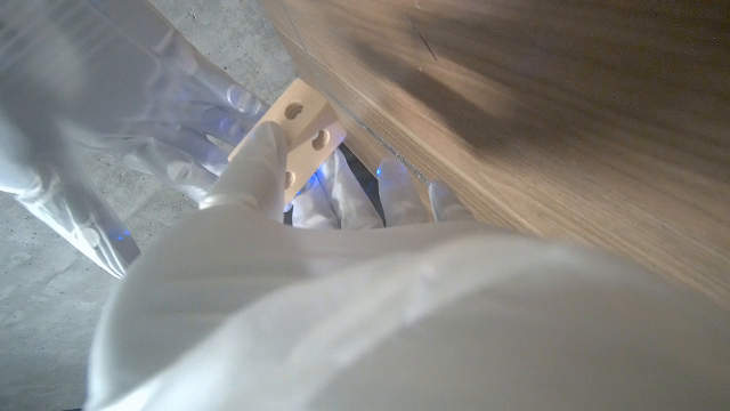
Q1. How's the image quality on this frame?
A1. It's soft and slightly hazy, with the closest white area at the bottom out of focus.

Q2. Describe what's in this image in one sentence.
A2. White-gloved hands hold a small pale wooden piece with holes in it beside a larger brown wood-grain surface, with a grey mottled surface behind.

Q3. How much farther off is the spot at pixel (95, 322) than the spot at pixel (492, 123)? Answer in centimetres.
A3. 71

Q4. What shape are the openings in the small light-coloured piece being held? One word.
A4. Round

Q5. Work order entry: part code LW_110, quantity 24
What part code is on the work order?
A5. The part code is LW_110.

